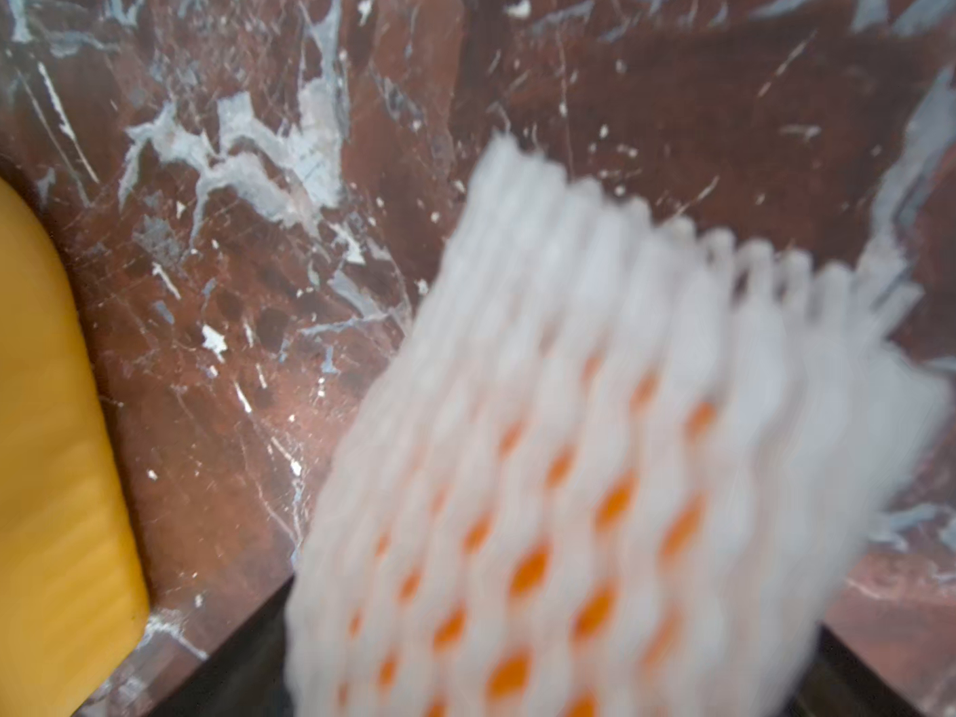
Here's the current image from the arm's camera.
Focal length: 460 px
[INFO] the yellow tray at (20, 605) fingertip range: 19 centimeters
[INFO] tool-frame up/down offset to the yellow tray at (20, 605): 6 centimeters down
